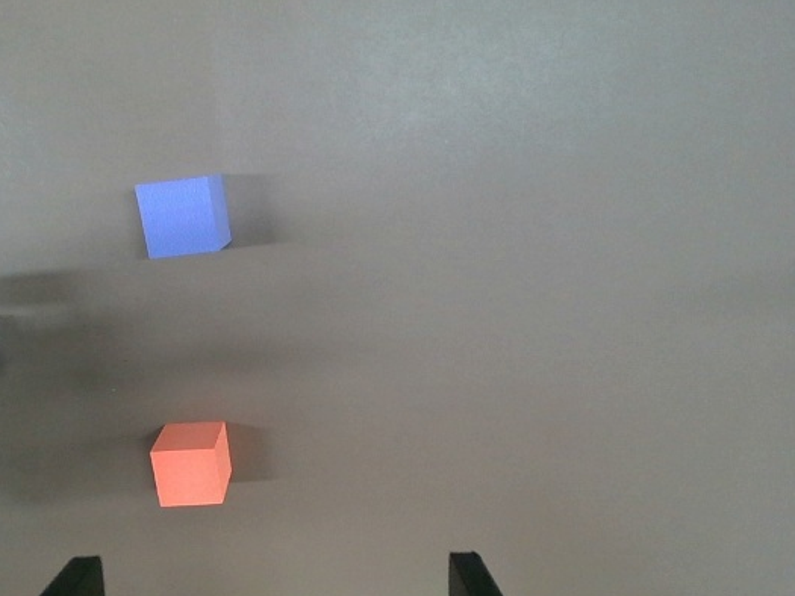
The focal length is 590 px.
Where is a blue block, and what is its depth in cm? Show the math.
Location: (185, 211)
Endpoints: (178, 181), (188, 252)
Span in pixels = sqrt((188 - 178)^2 + (252 - 181)^2) = 72 px
True span ≈ 5.7 cm
Depth = focal length * true span / span in pixels = 590 * 5.7 / 72 = 46.7 cm
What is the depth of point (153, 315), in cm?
56.5
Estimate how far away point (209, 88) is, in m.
0.496
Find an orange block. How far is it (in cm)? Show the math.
Location: (188, 454)
Endpoints: (189, 424), (192, 504)
Span in pixels = sqrt((192 - 189)^2 + (504 - 424)^2) = 80 px
True span ≈ 7.9 cm
Depth = focal length * true span / span in pixels = 590 * 7.9 / 80 = 58.3 cm
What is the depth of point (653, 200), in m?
0.511
